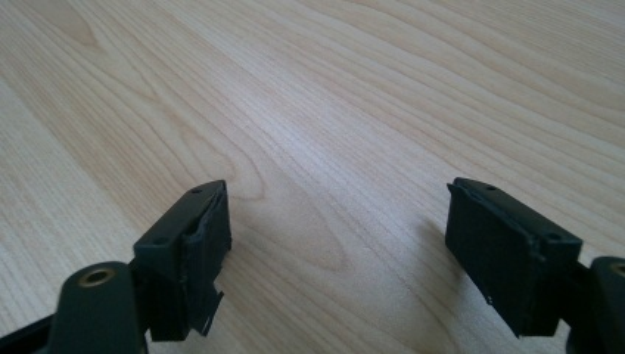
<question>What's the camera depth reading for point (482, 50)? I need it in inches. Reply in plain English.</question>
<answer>The distance from the camera to point (482, 50) comes out to 5.9 inches.</answer>
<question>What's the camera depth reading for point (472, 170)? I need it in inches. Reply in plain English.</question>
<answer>The distance from the camera to point (472, 170) comes out to 4.7 inches.</answer>
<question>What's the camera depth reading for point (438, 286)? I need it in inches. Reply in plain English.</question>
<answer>The distance from the camera to point (438, 286) comes out to 3.9 inches.</answer>
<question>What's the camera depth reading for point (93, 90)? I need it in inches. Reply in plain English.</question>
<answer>The distance from the camera to point (93, 90) comes out to 5.5 inches.</answer>
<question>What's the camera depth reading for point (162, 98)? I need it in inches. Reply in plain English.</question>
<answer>The distance from the camera to point (162, 98) comes out to 5.4 inches.</answer>
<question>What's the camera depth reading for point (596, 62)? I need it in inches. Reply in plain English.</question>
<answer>The distance from the camera to point (596, 62) comes out to 5.7 inches.</answer>
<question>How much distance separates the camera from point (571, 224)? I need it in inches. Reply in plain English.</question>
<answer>The z-distance from the camera to point (571, 224) is 4.3 inches.</answer>
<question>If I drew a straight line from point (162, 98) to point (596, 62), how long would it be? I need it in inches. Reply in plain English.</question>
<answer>The distance from point (162, 98) to point (596, 62) is 7.7 inches.</answer>
